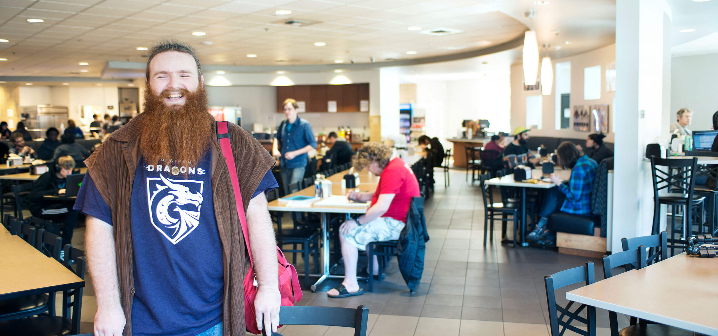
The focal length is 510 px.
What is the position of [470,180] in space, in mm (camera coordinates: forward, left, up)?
(11950, -2583, -278)

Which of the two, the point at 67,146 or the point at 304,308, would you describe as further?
the point at 67,146

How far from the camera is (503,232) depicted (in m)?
6.07

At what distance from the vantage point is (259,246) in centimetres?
158

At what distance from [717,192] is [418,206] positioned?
355 cm

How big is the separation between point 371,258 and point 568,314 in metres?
2.22

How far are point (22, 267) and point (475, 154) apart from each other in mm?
10256

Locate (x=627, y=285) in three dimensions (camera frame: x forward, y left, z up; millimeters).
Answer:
(2112, -1093, -477)

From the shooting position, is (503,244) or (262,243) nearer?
(262,243)

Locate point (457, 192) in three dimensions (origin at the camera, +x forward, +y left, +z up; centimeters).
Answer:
(998, -191, -47)

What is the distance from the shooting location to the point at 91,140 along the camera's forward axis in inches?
513

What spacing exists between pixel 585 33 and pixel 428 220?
12.2ft

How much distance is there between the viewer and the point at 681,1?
582 centimetres

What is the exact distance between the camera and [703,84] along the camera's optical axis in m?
12.7

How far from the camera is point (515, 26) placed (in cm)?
773

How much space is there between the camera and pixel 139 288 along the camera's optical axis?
1486 mm

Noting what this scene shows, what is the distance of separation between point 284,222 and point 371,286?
123 inches

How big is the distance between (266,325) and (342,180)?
402 cm

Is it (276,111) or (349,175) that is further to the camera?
(276,111)

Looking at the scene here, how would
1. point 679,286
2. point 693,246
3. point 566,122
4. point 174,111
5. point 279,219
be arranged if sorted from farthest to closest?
point 566,122 → point 279,219 → point 693,246 → point 679,286 → point 174,111

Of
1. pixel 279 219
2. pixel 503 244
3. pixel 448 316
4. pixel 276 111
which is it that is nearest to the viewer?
pixel 448 316

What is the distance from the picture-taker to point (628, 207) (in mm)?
5033

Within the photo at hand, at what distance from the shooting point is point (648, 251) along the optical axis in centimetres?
325
